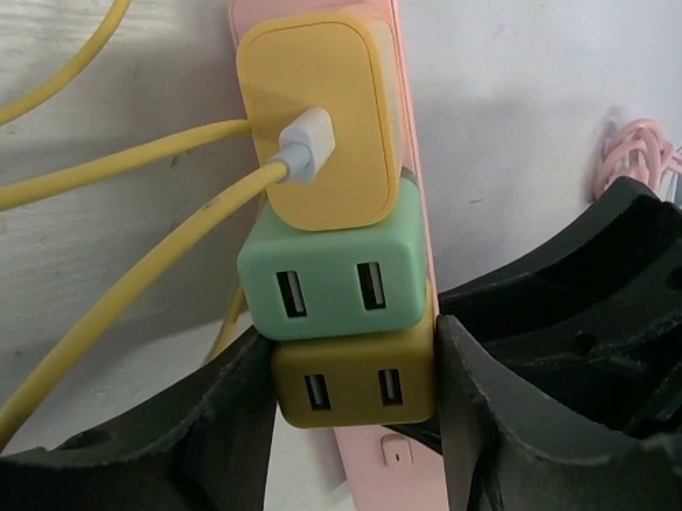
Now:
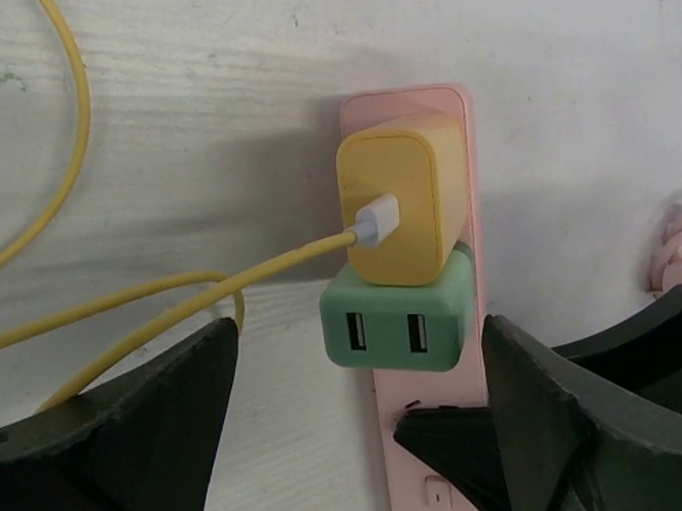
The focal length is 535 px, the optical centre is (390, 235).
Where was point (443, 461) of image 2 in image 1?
moved
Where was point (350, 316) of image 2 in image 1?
moved
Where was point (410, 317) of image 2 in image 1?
moved
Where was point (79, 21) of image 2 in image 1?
out of view
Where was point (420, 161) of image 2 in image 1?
moved
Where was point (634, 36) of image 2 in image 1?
out of view
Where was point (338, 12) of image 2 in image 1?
out of view
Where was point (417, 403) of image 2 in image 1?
moved
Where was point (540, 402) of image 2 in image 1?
on the gripper
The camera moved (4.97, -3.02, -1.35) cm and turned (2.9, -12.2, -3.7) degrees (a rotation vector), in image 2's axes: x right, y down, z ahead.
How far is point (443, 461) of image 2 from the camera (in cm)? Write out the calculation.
Same point in image 1: it moved, so can't triangulate
Estimated depth ≈ 20.5 cm
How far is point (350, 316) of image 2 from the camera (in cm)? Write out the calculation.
Same point in image 1: it moved, so can't triangulate
Estimated depth ≈ 14.8 cm
